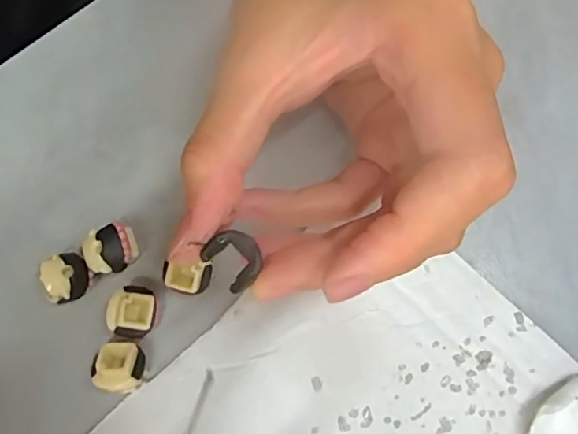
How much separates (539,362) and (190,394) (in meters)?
0.117

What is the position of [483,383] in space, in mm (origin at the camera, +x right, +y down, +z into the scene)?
(65, 56, 182)

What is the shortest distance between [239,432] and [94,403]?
4.8 centimetres

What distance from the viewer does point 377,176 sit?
0.162 m

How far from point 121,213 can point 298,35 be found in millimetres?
97

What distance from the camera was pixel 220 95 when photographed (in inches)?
5.60

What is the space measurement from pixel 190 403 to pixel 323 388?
0.043m

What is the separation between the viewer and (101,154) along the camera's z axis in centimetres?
20.3

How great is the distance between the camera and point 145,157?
203 mm

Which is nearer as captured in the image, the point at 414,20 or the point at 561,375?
the point at 414,20

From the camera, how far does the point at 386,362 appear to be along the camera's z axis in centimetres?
18.3

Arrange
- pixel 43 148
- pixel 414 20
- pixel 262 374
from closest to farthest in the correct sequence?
pixel 414 20 → pixel 262 374 → pixel 43 148

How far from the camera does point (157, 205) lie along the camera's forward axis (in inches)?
7.80

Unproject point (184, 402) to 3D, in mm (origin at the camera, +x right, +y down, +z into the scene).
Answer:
(-34, 60, 178)

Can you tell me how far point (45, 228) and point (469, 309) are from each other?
0.499ft

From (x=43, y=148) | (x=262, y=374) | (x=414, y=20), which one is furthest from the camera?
(x=43, y=148)

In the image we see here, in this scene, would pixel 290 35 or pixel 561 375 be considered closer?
pixel 290 35

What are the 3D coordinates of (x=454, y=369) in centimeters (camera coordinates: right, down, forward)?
(5.6, 5.1, 18.3)

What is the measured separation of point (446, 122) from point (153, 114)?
13.1 cm

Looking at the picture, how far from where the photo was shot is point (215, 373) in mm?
181

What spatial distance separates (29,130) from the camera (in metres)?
0.204

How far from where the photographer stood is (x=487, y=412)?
0.590 ft

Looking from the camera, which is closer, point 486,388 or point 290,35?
point 290,35
